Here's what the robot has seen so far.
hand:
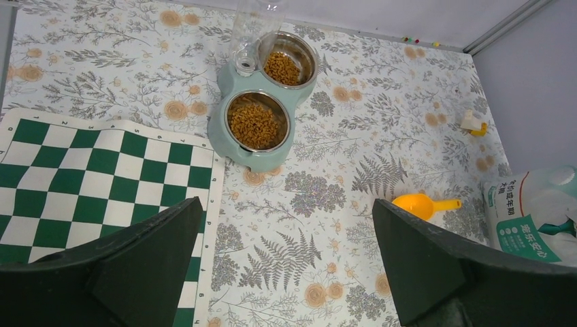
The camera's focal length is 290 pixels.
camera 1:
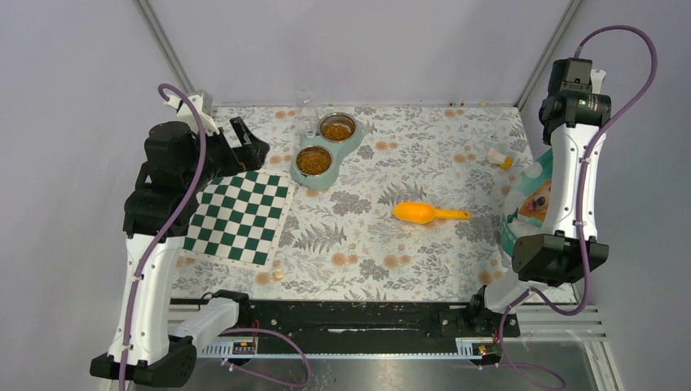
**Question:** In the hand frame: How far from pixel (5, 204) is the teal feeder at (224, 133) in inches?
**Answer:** Somewhere around 12.2 inches.

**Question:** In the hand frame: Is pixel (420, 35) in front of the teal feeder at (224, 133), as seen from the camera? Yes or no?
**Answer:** no

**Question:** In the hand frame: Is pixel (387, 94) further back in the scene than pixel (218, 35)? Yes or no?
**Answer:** yes

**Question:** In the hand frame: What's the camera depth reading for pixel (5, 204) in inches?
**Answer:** Roughly 15.4 inches.

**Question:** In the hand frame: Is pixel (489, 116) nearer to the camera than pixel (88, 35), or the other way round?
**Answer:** That would be pixel (88, 35).

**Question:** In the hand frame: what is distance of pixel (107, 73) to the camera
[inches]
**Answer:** It's 19.8 inches away.

